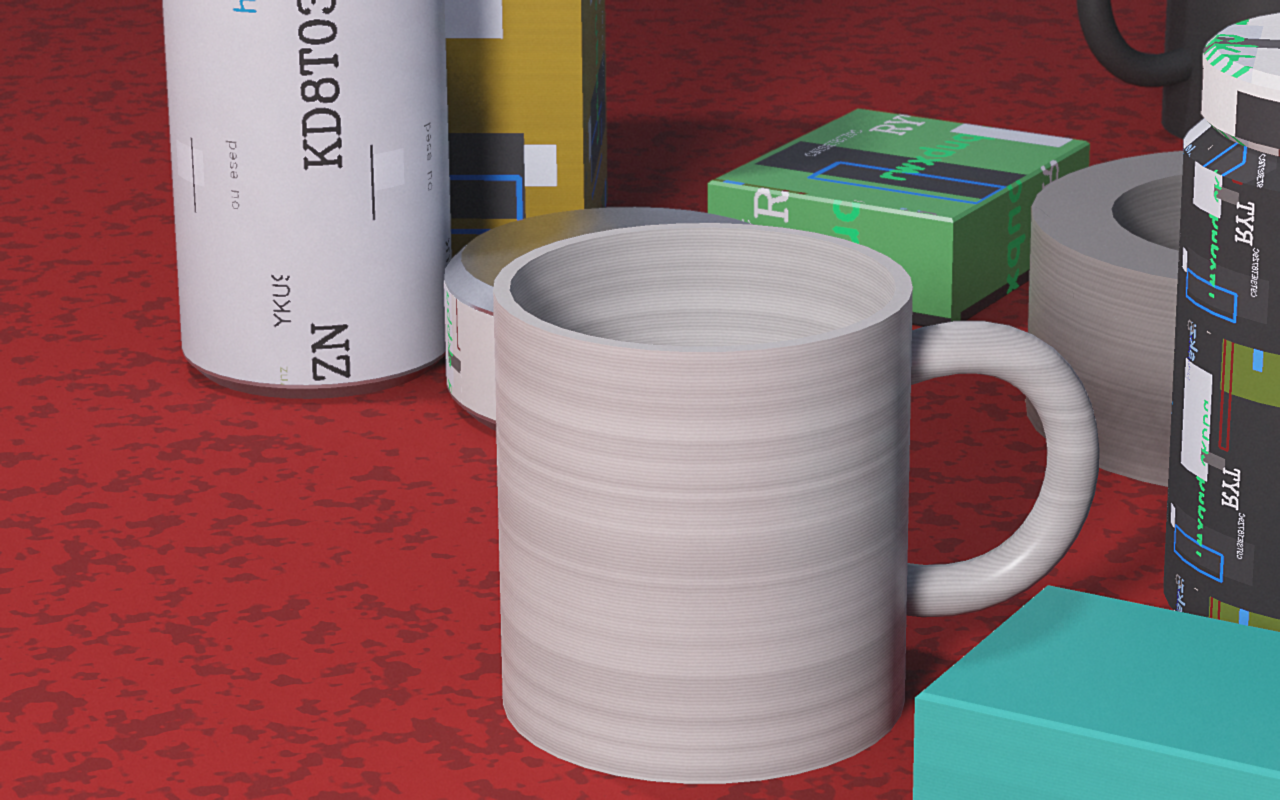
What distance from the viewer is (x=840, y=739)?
2.097 ft

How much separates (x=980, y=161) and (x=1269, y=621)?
266 millimetres

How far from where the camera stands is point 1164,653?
0.606m

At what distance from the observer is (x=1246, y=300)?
650 mm

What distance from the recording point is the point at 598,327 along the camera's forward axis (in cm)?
67.4

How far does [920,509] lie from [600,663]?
0.483 feet

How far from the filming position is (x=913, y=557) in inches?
28.84

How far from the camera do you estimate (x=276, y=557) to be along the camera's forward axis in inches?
28.95

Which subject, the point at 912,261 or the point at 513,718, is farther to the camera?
the point at 912,261

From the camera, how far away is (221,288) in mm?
822

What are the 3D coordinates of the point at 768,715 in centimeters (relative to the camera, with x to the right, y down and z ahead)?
(2.3, 5.7, 63.0)

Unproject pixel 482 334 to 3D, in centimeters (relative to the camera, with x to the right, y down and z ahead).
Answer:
(-3.6, -1.5, 79.5)

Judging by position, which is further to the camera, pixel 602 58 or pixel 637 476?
pixel 602 58

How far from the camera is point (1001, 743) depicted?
1.920 ft

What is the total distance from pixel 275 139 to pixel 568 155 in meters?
0.101

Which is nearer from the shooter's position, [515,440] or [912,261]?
[515,440]

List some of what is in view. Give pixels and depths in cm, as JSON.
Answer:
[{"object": "mug", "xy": [735, 495], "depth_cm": 61.4}]

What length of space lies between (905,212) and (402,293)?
0.131 meters
